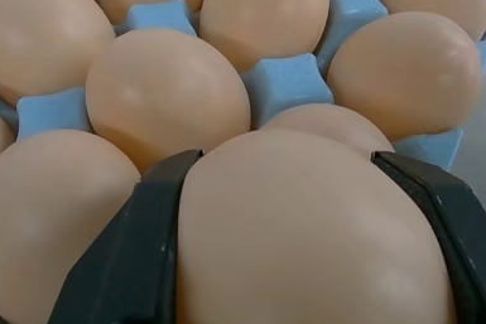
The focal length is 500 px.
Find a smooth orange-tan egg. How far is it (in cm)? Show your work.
Position in the image: (408, 71)
Edge pixels: (353, 34), (469, 112)
Apparent size = sqrt((469 - 353)^2 + (112 - 34)^2) = 140 px
Physical size ≈ 4.0 cm
Depth = focal length * physical size / apparent size = 500 * 4.0 / 140 = 14.3 cm
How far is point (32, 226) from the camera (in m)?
0.098
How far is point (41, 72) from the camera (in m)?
0.144
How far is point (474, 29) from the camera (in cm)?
17.0
